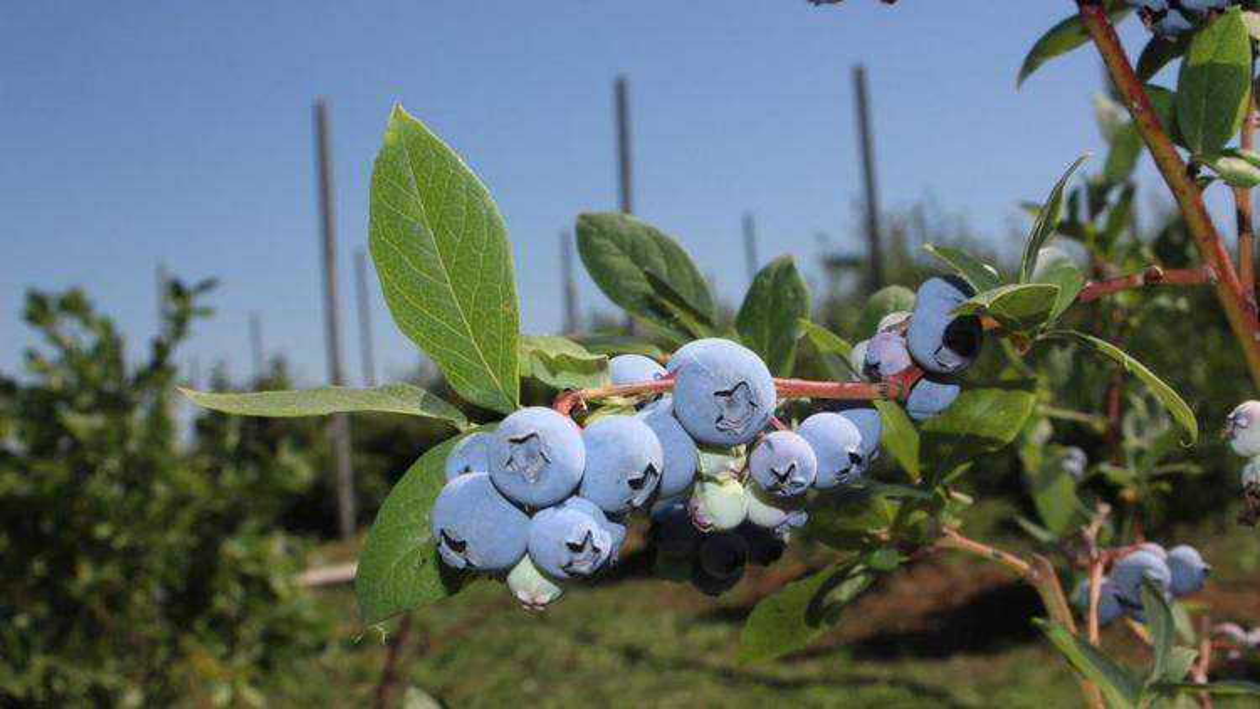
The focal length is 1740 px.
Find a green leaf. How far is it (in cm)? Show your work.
Pixel: (446, 264)
Opposite edges: (395, 106), (503, 412)
Apparent size = √((503 - 395)² + (412 - 106)²) = 324 px
Real size ≈ 4.9 cm
Distance from the camera = focal length · real size / apparent size = 1740 · 4.9 / 324 = 26.3 cm
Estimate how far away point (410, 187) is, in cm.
25.8
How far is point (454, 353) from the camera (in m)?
0.268
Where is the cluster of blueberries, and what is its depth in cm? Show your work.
Pixel: (682, 462)
Opposite edges: (441, 548), (980, 341)
Apparent size = √((980 - 441)² + (548 - 341)²) = 577 px
Real size ≈ 8.7 cm
Distance from the camera = focal length · real size / apparent size = 1740 · 8.7 / 577 = 26.2 cm
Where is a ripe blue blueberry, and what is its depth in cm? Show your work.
Pixel: (723, 393)
Opposite edges: (709, 341), (738, 444)
Apparent size = √((738 - 709)² + (444 - 341)²) = 107 px
Real size ≈ 1.6 cm
Distance from the camera = focal length · real size / apparent size = 1740 · 1.6 / 107 = 26.0 cm
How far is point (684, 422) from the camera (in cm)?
26.3
